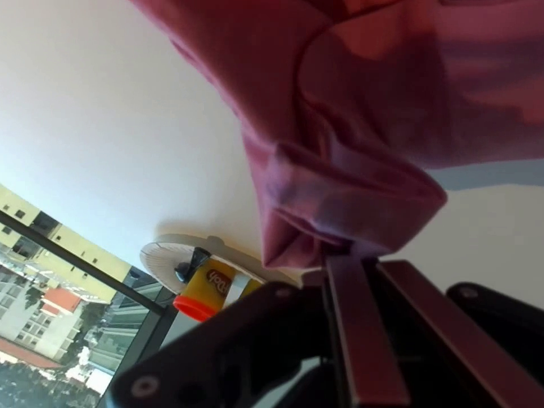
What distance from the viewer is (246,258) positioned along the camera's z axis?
0.405 m

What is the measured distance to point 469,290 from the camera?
0.122 m

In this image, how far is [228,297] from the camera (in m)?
0.439

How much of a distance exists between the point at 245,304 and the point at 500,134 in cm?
10.8

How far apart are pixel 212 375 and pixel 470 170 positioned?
0.162 meters

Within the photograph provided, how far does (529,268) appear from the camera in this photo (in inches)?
9.68

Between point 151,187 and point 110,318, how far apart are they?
154.33 inches

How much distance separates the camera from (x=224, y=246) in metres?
0.403

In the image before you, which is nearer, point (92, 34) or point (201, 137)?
point (92, 34)

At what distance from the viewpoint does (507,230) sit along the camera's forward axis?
224 millimetres

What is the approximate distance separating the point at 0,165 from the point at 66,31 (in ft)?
1.004

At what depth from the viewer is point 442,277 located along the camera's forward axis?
0.296m

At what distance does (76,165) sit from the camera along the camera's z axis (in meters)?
0.378

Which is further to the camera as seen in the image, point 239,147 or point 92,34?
point 239,147

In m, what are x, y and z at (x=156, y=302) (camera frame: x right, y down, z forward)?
(-0.536, 0.457, 1.928)

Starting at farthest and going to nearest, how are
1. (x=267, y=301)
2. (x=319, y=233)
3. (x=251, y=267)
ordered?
(x=251, y=267), (x=319, y=233), (x=267, y=301)

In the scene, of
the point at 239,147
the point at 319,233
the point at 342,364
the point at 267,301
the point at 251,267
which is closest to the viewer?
the point at 342,364

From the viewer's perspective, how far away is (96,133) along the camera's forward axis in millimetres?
313

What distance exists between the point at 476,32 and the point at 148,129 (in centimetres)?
20.7

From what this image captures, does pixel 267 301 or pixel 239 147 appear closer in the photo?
pixel 267 301

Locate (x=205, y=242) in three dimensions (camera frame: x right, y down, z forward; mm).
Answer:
(-65, 38, 403)

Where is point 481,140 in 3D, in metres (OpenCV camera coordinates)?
(0.076, -0.023, 0.150)

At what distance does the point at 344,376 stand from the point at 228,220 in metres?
0.277
